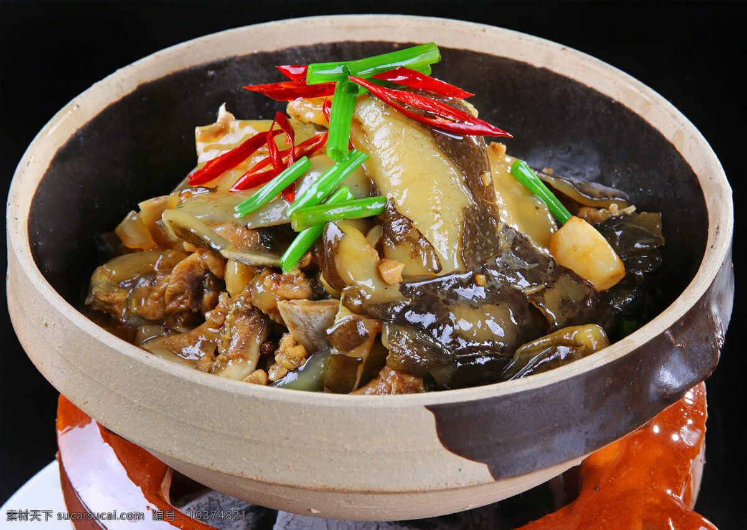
Operator: I'd like to know the width of the meat chunk near (134, 286). (in inches) Tell me briefly.
Robot: roughly 1.0 in
Operator: Next: overall length of the braised turtle dish near (376, 245). (in inches) Tell me briefly.
Robot: Roughly 7.3 in at its longest.
Operator: How long is the green onion garnish near (373, 63) in actual size? (in inches) Tell me briefly.
Robot: close to 1.8 in
Operator: How far from the braised turtle dish near (376, 245) is the meat chunk near (134, 286)? (in inches) Tell me briefly.
Robot: The distance is about 4.0 in.
